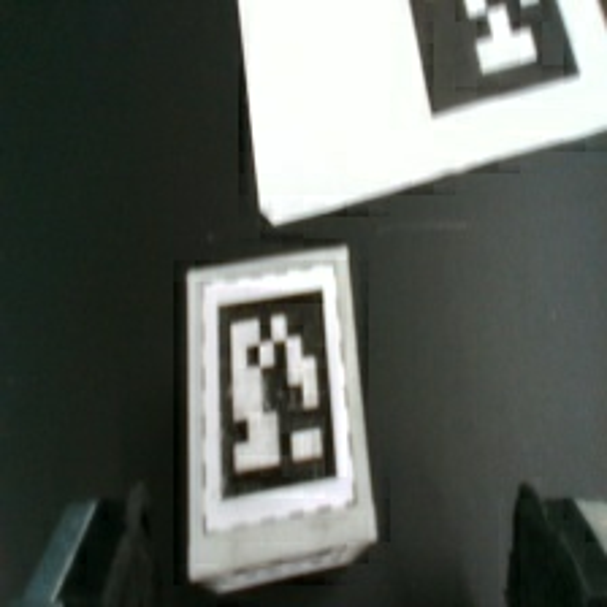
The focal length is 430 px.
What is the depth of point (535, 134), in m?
0.128
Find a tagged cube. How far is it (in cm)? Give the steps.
Pixel: (280, 486)
Opposite edges: (191, 428), (361, 410)
Apparent size = √((361 - 191)² + (428 - 410)²) = 171 px
True size ≈ 2.9 cm
Distance from the camera = focal length × true size / apparent size = 430 × 2.9 / 171 = 7.3 cm
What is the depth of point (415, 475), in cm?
10.2
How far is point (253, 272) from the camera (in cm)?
8.0
